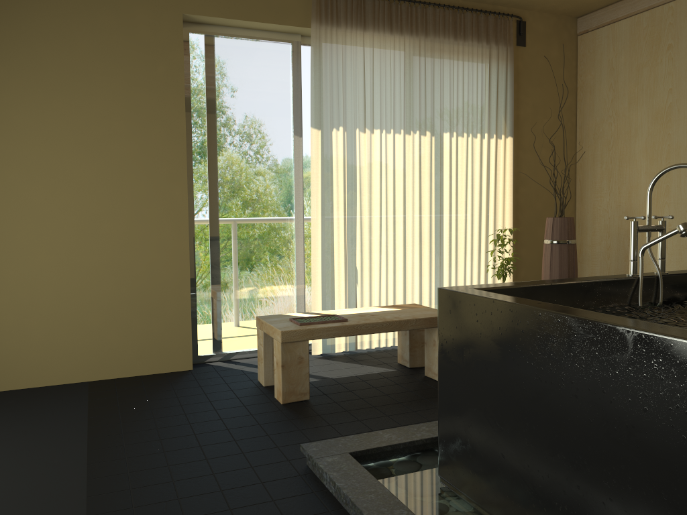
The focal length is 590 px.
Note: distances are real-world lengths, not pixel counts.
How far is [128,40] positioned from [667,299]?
10.8 ft

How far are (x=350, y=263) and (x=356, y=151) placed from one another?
814 millimetres

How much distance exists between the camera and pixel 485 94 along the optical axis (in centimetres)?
468

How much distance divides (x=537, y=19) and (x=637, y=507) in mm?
4396

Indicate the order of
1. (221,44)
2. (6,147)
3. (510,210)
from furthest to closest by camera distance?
1. (510,210)
2. (221,44)
3. (6,147)

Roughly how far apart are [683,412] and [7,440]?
2757mm

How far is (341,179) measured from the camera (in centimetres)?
426

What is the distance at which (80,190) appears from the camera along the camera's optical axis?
363 centimetres

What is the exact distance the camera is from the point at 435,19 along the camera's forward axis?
14.7 ft

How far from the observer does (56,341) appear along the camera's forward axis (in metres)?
3.62

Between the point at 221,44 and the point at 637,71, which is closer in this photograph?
the point at 221,44

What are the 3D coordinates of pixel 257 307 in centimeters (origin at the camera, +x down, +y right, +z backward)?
(42, -61, -427)

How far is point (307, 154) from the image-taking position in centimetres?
439

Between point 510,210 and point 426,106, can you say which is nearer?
point 426,106

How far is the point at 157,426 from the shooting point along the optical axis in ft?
9.51

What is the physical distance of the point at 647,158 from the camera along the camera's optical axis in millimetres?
4479

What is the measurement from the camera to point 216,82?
13.4ft

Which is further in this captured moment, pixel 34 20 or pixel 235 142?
pixel 235 142

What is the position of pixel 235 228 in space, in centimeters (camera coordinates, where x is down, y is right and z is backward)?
(-14, -76, -418)

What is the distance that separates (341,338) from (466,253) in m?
1.23

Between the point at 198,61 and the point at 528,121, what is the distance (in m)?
2.67

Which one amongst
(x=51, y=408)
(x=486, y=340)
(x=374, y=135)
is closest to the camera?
(x=486, y=340)

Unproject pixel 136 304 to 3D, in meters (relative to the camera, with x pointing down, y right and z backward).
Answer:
(0.36, -1.32, -3.78)
